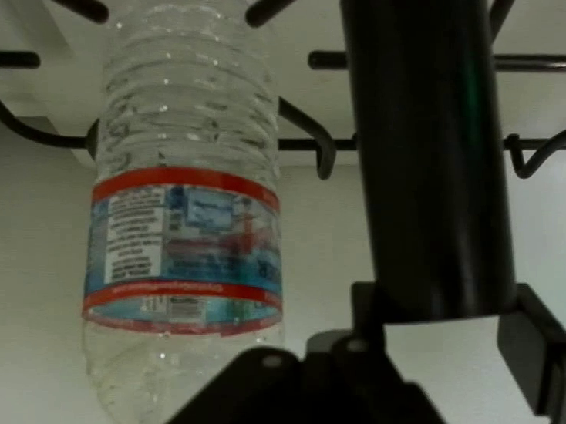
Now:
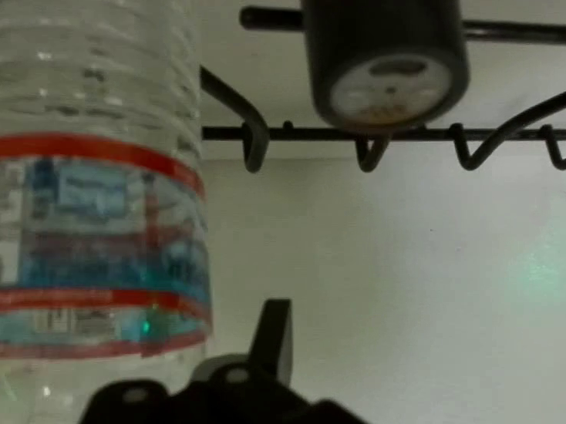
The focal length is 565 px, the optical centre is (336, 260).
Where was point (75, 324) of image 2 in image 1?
[196, 307]
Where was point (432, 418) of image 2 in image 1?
[485, 403]
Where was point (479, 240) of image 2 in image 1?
[537, 240]
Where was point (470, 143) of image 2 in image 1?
[525, 152]
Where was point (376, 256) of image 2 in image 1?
hidden
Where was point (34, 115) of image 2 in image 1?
[168, 154]
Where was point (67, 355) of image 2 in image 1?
[190, 329]
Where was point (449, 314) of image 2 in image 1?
hidden
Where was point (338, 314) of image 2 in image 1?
hidden
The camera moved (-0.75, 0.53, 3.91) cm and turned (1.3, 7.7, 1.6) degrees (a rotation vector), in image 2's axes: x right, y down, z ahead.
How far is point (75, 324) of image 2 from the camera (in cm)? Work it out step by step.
In image 1: (196, 307)
Lens distortion: small
Corrected for the turn = (196, 307) rotated by (-1.3, -7.7, -1.6) degrees = (113, 327)
Shift in x = 113 - 75 = 38 px
Pixels from centre = 113 - 336 = -223 px
Depth = (focal length * move right - pixels from centre * move ahead) / shift = (565 * (-0.75) - (-223) * 3.91) / 38 = (-423.75 - (-871.93)) / 38 = 448.18 / 38 = 11.8 cm
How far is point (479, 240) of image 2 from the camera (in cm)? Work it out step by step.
In image 1: (537, 240)
Lens distortion: small
Corrected for the turn = (537, 240) rotated by (-1.3, -7.7, -1.6) degrees = (454, 249)
Shift in x = 454 - 479 = -25 px
Pixels from centre = 454 - 336 = 118 px
Depth = (focal length * move right - pixels from centre * move ahead) / shift = (565 * (-0.75) - 118 * 3.91) / (-25) = (-423.75 - 461.38) / (-25) = -885.13 / (-25) = 35.4 cm
